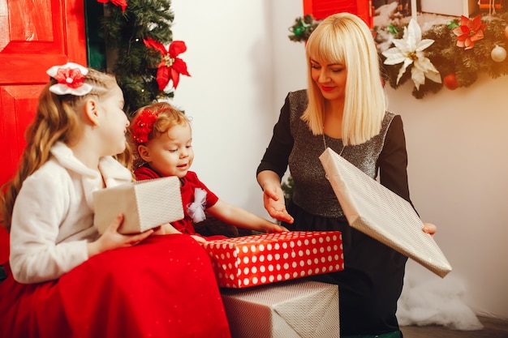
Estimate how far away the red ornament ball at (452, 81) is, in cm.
256.2
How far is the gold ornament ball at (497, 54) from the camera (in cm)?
233.8
